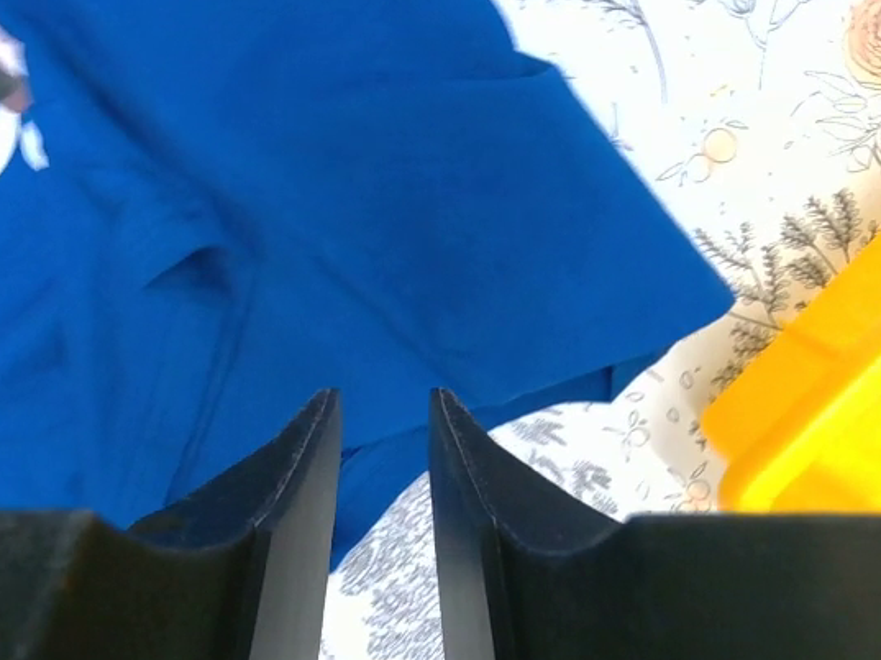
Looking down the gripper's axis, the fingertips are behind the blue fabric at (314, 183) by 0.10 meters.
The lateral correction needed for the yellow bin at (812, 427) is to the right.
With the gripper as reference, the blue fabric at (314, 183) sits to the left.
